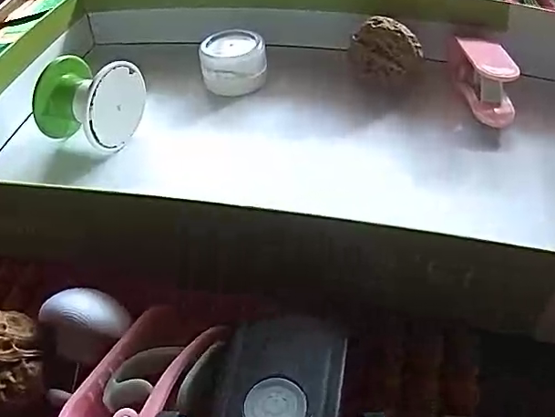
**Suppose the image were accidentally flipped horizontally. Would the pink stapler then show up to the left or right of the pink clip?**
Left.

**If I tell you to grab whichever is farther left in the image, which do you take, the pink clip or the pink stapler?**
The pink clip.

**In a depth map where nearer surfaces are rendered brighter, which of the pink stapler or the pink clip would appear darker?**
The pink stapler.

